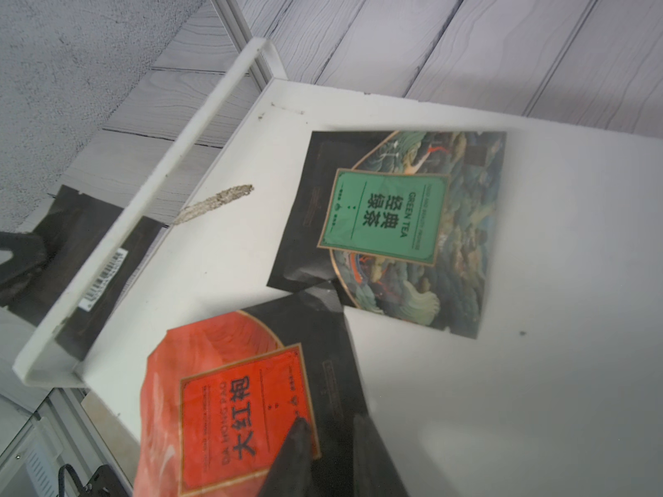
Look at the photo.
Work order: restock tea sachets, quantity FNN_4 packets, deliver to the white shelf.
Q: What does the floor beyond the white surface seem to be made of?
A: Pale wood or wood-look planks
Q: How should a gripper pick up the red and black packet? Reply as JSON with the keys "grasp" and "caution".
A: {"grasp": "pinch it gently by an edge", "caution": "avoid squeezing hard or tearing the packet"}
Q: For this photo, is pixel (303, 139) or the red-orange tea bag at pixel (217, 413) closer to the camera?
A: red-orange tea bag at pixel (217, 413)
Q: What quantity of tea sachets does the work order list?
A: FNN_4 packets
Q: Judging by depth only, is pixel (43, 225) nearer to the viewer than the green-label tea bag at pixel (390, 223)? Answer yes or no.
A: no
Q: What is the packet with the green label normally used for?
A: Holding tea for brewing
